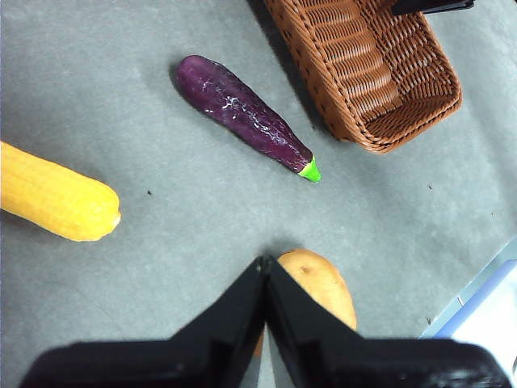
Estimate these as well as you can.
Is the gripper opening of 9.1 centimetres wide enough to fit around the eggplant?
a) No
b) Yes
b) Yes
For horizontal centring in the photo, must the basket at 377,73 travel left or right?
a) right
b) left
b) left
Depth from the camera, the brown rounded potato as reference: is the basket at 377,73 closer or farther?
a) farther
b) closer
a) farther
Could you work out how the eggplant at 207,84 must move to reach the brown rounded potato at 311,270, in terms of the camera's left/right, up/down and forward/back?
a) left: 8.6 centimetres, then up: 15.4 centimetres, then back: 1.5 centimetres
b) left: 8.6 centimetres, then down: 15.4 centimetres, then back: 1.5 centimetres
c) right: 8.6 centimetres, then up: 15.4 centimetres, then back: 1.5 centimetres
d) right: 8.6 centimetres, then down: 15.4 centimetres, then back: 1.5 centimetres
d) right: 8.6 centimetres, then down: 15.4 centimetres, then back: 1.5 centimetres
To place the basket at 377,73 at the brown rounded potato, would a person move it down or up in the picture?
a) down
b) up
a) down
